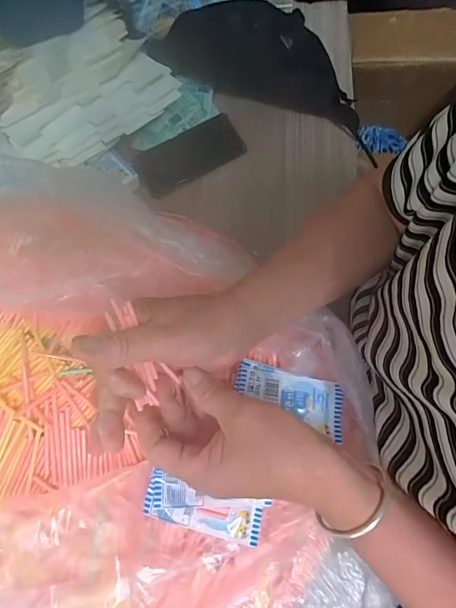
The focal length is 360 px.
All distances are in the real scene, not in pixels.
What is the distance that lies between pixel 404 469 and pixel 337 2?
75.5cm

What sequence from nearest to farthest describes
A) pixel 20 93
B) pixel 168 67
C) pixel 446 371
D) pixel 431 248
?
1. pixel 446 371
2. pixel 431 248
3. pixel 20 93
4. pixel 168 67

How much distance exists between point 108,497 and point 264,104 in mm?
578

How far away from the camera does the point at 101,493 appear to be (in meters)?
0.301

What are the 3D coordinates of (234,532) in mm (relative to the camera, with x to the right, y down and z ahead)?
(5, 196, 313)

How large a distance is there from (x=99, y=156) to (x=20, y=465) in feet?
1.346

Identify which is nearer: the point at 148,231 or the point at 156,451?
the point at 156,451

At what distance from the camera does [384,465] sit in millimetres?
283

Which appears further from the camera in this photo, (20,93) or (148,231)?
(20,93)

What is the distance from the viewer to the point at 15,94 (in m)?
0.495

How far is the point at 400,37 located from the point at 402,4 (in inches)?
2.86

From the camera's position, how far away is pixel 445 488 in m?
0.244

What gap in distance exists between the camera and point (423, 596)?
245 millimetres

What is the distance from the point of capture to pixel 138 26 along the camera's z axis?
564 mm

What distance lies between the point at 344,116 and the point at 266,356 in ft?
1.381

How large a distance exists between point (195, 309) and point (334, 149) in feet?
1.377

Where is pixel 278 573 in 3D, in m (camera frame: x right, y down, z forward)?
(0.044, 0.237, 0.321)

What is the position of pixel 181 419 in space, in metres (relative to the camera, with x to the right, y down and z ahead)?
(-0.038, 0.092, 0.289)

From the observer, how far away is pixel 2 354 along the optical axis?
325 millimetres

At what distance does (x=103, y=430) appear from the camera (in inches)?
9.11

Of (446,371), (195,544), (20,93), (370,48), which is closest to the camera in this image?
(446,371)

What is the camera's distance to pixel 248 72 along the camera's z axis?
1.782 feet

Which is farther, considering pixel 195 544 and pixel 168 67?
pixel 168 67
